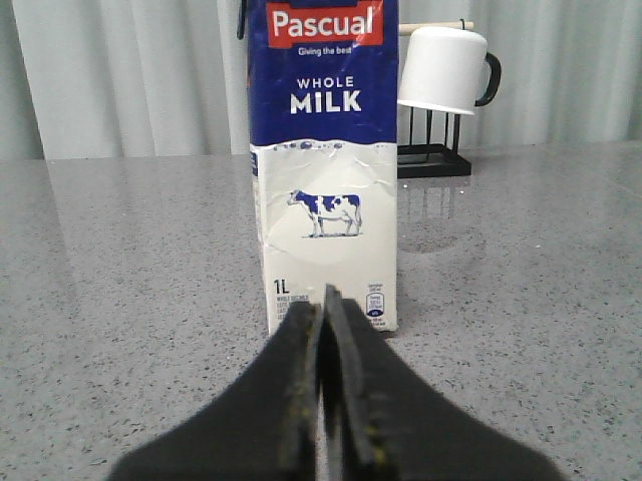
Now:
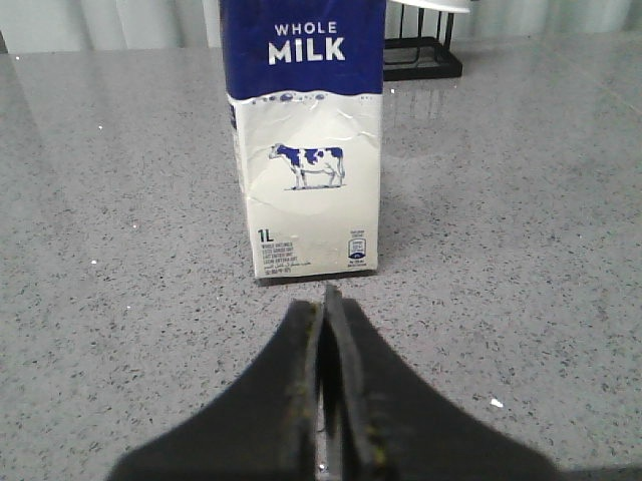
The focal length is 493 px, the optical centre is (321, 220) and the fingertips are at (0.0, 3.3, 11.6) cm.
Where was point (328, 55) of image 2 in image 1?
[345, 106]
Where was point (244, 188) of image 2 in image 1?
[261, 236]
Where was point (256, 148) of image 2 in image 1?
[275, 194]
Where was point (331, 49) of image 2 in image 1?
[348, 101]
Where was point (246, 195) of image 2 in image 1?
[263, 243]
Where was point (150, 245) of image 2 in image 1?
[163, 310]
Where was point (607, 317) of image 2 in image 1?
out of view
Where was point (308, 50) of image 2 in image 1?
[327, 102]
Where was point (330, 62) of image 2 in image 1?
[347, 113]
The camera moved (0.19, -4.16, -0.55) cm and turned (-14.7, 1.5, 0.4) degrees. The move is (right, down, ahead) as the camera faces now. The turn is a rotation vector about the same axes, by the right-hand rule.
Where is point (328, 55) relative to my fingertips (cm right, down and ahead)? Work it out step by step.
In image 1: (345, 106)
Lens distortion: small
Corrected for the turn = (345, 106) rotated by (14.7, -1.5, -0.4) degrees = (332, -39)
Disparity in y = -39 - 55 = -94 px
Pixels from centre = -39 - 220 = -259 px
Depth = (focal length * move down - pixels from centre * move ahead) / disparity = (493 * (-4.16) - (-259) * (-0.55)) / (-94) = (-2050.88 - 142.45) / (-94) = -2193.33 / (-94) = 23.3 cm
Right of the camera = (x - centre x) * depth / focal length = (328 - 321) * 23.3 / 493 = 0.3 cm
Down from the camera = (y - centre y) * depth / focal length = (55 - 220) * 23.3 / 493 = -7.8 cm
From the fingertips = (right, down, depth) - fingertips = (0.3, -7.8, 23.3) - (0.0, 3.3, 11.6) = (0.3, -11.1, 11.7) cm
Between the fingers? no
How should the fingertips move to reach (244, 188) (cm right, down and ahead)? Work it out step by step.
In image 1: (261, 236)
Lens distortion: small
Corrected for the turn = (261, 236) rotated by (14.7, -1.5, -0.4) degrees = (246, 108)
Disparity in y = 108 - 188 = -80 px
Pixels from centre = 108 - 220 = -112 px
Depth = (focal length * move down - pixels from centre * move ahead) / disparity = (493 * (-4.16) - (-112) * (-0.55)) / (-80) = (-2050.88 - 61.6) / (-80) = -2112.48 / (-80) = 26.4 cm
Right of the camera = (x - centre x) * depth / focal length = (244 - 321) * 26.4 / 493 = -4.1 cm
Down from the camera = (y - centre y) * depth / focal length = (188 - 220) * 26.4 / 493 = -1.7 cm
From the fingertips = (right, down, depth) - fingertips = (-4.1, -1.7, 26.4) - (0.0, 3.3, 11.6) = (-4.1, -5.0, 14.8) cm
Between the fingers? no
